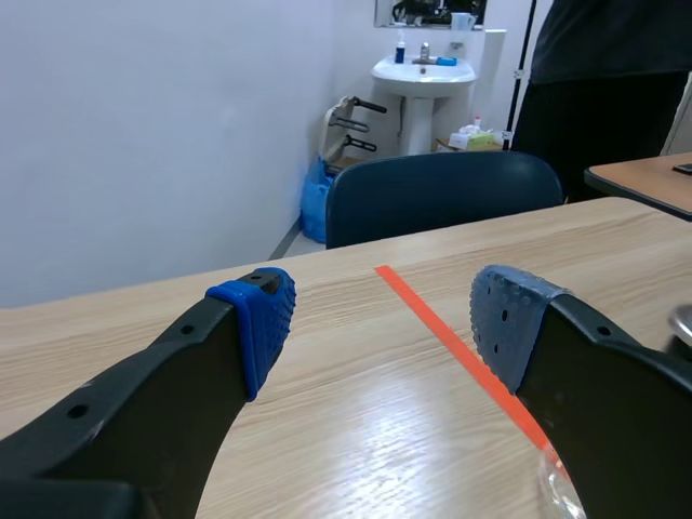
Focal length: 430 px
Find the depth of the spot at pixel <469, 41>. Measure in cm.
234.6 centimeters
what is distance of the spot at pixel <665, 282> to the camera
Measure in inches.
20.3 inches
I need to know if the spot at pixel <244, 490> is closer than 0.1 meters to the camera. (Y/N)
N
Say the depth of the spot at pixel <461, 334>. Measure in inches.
16.7 inches
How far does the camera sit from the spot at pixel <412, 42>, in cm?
238.1 centimeters
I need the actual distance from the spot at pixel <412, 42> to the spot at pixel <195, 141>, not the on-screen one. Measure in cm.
174.9 centimeters
